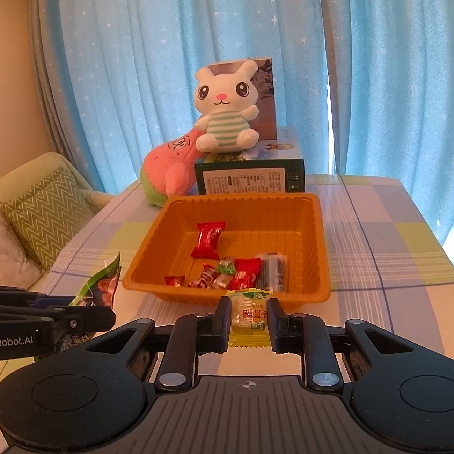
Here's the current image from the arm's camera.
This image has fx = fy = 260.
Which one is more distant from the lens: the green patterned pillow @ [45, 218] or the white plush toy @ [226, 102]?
green patterned pillow
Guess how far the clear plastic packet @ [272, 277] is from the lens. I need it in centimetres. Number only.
36.4
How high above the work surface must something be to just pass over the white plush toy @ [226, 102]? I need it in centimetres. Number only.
28.0
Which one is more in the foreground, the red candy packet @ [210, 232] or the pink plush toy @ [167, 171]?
red candy packet
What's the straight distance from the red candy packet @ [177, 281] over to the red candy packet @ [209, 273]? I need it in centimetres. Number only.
5.1
